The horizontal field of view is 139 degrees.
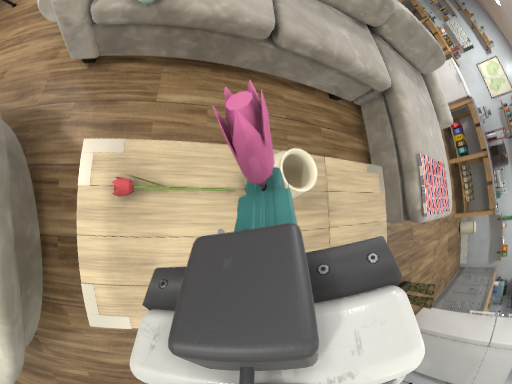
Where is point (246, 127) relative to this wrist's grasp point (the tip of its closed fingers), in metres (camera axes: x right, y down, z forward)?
(-0.012, -0.021, -0.075)

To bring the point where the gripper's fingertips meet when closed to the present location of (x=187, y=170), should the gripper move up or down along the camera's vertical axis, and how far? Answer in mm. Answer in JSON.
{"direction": "up", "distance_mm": 52}

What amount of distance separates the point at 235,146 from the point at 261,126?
18 millimetres

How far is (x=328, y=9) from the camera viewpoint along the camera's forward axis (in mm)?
944

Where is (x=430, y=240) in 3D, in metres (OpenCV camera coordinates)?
(2.219, 0.617, 1.983)

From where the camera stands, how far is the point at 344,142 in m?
1.456

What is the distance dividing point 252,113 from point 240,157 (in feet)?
0.069

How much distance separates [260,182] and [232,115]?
1.48 inches

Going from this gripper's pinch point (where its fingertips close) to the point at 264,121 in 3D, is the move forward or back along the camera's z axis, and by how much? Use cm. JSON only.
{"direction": "back", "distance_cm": 6.6}

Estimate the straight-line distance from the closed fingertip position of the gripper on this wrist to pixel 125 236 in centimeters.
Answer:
46.9

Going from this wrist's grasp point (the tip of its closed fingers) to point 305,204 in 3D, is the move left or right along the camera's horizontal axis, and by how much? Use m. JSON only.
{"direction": "right", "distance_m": 0.154}

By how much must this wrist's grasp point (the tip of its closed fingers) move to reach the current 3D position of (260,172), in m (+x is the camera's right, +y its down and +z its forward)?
(-0.006, -0.004, -0.053)

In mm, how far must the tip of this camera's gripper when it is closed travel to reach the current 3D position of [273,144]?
1082

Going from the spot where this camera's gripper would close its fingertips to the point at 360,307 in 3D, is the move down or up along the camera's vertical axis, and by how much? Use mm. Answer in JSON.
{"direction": "down", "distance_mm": 38}

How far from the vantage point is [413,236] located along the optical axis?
1.771 metres

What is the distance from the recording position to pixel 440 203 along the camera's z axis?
1.143m

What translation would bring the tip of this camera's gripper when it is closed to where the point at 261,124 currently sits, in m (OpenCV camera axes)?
(-0.006, -0.027, -0.059)

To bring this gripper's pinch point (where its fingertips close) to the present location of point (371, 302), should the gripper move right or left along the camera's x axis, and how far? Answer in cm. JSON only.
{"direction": "right", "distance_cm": 2.5}

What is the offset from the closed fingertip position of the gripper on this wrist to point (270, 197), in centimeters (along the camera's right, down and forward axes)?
(0.0, 0.9, -3.7)

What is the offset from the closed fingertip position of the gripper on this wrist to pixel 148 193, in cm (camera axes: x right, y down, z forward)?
(-28.6, 0.9, 33.7)
